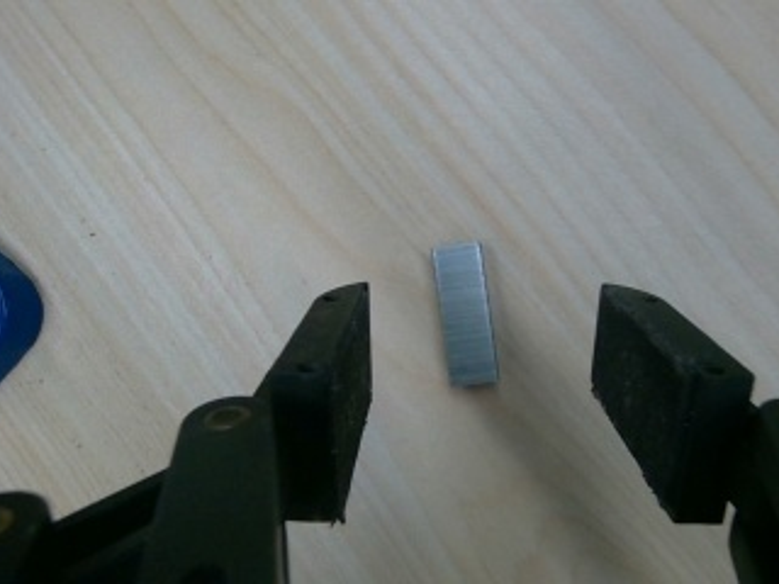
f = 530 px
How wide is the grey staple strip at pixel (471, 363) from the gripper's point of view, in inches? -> 0.5 in.
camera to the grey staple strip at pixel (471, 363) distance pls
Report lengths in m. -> 0.135 m.
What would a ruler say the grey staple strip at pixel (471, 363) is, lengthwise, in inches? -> 1.4 in.
